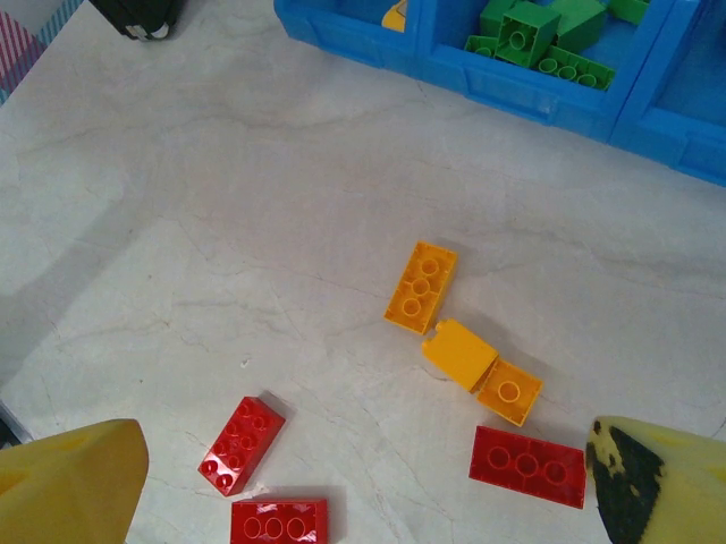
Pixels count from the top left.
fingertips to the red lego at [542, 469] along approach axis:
11.7 cm
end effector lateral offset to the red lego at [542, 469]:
right 10.8 cm
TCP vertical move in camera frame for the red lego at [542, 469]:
down
